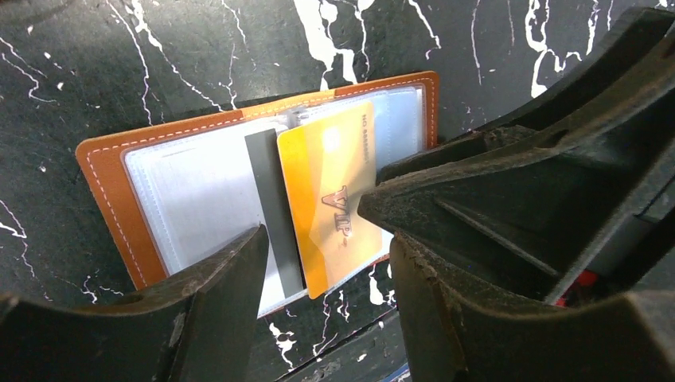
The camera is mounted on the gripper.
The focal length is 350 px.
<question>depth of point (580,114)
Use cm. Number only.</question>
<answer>10.0</answer>
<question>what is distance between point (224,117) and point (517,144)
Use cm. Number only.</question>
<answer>10.4</answer>
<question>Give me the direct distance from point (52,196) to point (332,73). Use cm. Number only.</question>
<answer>11.8</answer>
